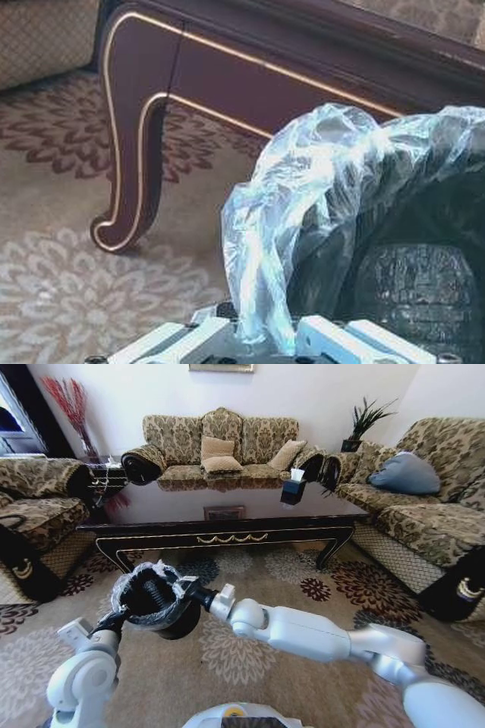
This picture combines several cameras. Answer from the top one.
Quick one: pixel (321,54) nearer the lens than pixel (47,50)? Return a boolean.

true

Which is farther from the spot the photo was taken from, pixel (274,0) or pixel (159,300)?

pixel (159,300)

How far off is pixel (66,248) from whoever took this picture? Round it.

around 89 centimetres

